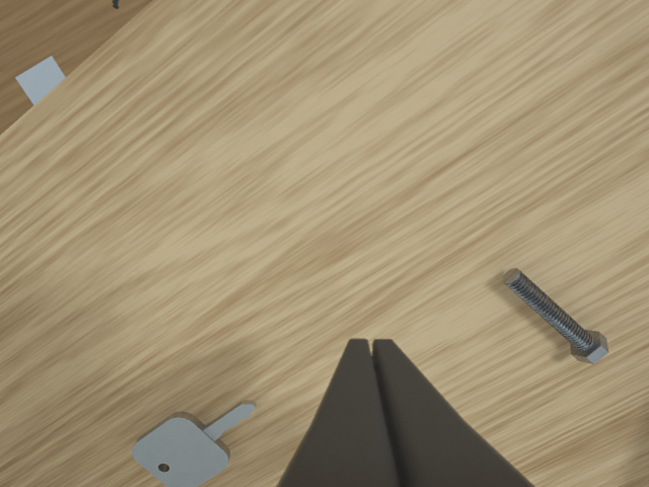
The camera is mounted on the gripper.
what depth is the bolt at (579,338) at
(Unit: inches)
5.1
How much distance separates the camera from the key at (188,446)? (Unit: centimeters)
15.1
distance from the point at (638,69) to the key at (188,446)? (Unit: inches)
7.0
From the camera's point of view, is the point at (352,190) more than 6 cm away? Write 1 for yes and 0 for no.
1
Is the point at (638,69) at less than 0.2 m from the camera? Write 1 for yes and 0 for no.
1
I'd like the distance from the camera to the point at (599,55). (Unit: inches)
4.4
